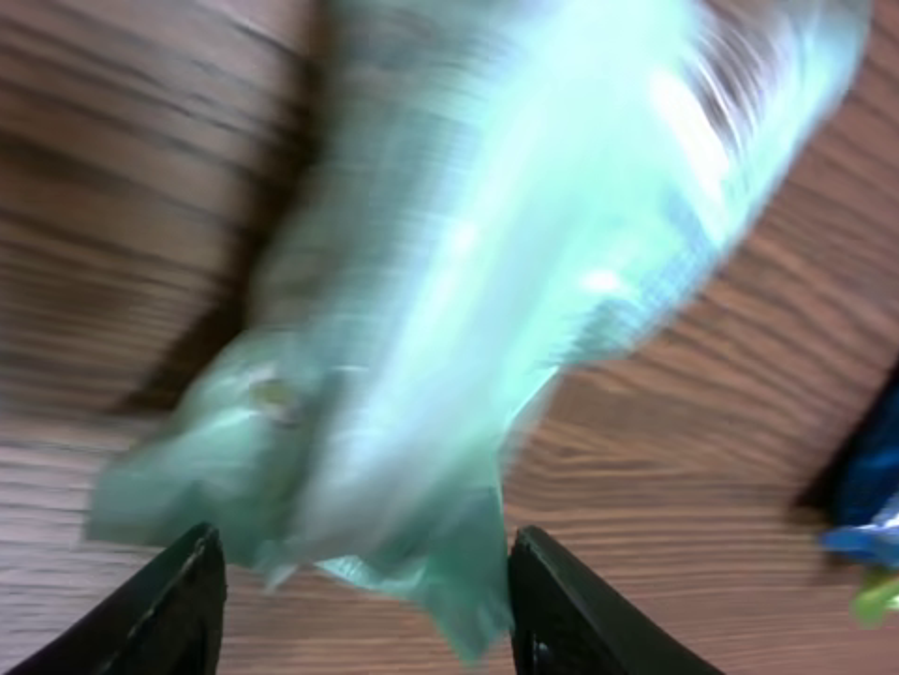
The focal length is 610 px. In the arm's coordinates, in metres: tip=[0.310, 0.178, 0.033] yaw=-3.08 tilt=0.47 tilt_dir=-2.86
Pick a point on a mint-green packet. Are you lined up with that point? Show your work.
Mint-green packet: at (416, 355)
Spot straight below the gripper: (359, 553)
Offset right in the image ~ 0.007 m
Offset up in the image ~ 0.033 m
Image right, in the arm's axes = (cos(yaw), sin(yaw)) = (cos(-3.08), sin(-3.08)) = (-0.998, -0.062)
Image up, in the arm's axes = (-sin(yaw), cos(yaw)) = (0.062, -0.998)
Move = offset right * image right + offset up * image up = 0.007 * (-0.998, -0.062) + 0.033 * (0.062, -0.998) = (-0.005, -0.033) m
Target = tip + move = (0.310, 0.178) + (-0.005, -0.033) = (0.305, 0.145) m
Distance to move = sqrt((-0.005)**2 + (-0.033)**2) = 0.033 m
Lined up (within 0.02 m)? 0.033 >= 0.02, so no
